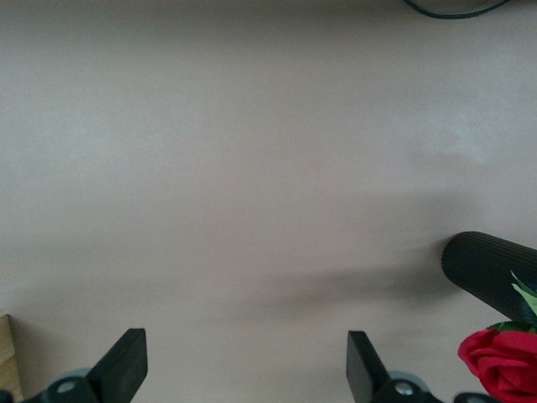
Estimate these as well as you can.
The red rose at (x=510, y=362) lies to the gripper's right.
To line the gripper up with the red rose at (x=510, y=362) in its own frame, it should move 170 millimetres right and 46 millimetres down.
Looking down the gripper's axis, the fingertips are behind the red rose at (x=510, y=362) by 55 millimetres.
